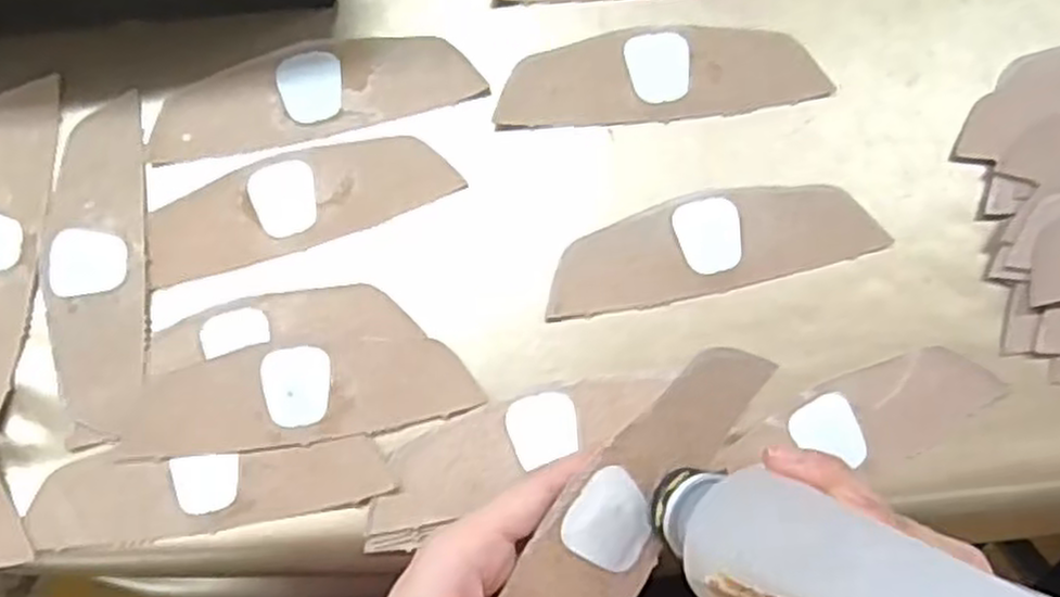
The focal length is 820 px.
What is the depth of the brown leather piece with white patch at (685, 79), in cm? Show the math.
Edge pixels: (496, 105), (834, 88)
Real span ≈ 18.4 cm
Span in the image = √((834 − 496)² + (105 − 88)²) = 338 px
Distance from the camera = focal length × real span ÷ span in the image = 820 × 18.4 ÷ 338 = 44.6 cm
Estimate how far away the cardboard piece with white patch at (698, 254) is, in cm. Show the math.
Edge pixels: (546, 309), (890, 236)
Real span ≈ 18.4 cm
Span in the image = √((890 − 546)² + (309 − 236)²) = 352 px
Distance from the camera = focal length × real span ÷ span in the image = 820 × 18.4 ÷ 352 = 42.9 cm
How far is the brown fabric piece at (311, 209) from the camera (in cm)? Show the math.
Edge pixels: (147, 252), (441, 156)
Real span ≈ 16.3 cm
Span in the image = √((441 − 147)² + (252 − 156)²) = 309 px
Distance from the camera = focal length × real span ÷ span in the image = 820 × 16.3 ÷ 309 = 43.3 cm
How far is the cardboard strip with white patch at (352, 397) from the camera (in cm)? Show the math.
Edge pixels: (119, 442), (484, 395)
Real span ≈ 18.6 cm
Span in the image = √((484 − 119)² + (442 − 395)²) = 368 px
Distance from the camera = focal length × real span ÷ span in the image = 820 × 18.6 ÷ 368 = 41.4 cm
